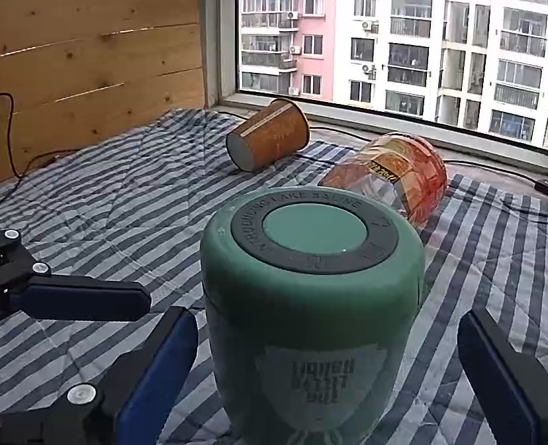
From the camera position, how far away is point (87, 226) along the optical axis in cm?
36.7

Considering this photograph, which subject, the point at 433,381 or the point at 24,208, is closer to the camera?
the point at 433,381

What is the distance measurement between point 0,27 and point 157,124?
312 millimetres

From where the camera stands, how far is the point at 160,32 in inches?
26.07

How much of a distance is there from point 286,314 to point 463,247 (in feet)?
0.866

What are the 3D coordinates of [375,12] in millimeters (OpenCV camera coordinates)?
(158, -342, 588)

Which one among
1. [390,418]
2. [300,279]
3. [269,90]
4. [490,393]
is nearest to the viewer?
[490,393]

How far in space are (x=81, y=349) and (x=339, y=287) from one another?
0.200 meters

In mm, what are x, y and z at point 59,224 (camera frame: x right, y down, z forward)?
(-215, 4, 370)

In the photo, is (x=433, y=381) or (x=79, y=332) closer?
(x=433, y=381)

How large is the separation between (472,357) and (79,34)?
666 mm

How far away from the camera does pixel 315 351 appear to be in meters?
0.109

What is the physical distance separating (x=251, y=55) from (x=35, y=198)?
529 mm

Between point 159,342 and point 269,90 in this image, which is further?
point 269,90

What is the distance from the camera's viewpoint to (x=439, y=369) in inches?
8.37

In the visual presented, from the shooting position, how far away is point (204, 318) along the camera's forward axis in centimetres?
26.3

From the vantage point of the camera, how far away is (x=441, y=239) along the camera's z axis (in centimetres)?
33.1

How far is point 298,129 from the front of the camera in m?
0.477

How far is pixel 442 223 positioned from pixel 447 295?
10.5cm

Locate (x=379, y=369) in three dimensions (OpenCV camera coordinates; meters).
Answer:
(0.033, 0.047, 0.122)

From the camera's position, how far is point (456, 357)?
219 millimetres

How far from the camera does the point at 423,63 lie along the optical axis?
57.8cm

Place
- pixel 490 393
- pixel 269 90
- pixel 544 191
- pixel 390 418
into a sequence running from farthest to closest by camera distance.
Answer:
1. pixel 269 90
2. pixel 544 191
3. pixel 390 418
4. pixel 490 393
